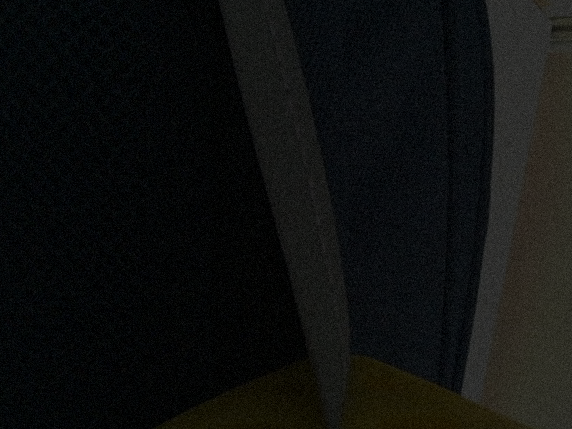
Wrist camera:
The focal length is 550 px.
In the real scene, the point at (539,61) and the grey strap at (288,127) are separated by 27.7 inches, point to point.
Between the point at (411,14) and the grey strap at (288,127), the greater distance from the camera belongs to the point at (411,14).
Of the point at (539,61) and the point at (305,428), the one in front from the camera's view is the point at (305,428).
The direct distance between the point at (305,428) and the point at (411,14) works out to 3.8 inches.
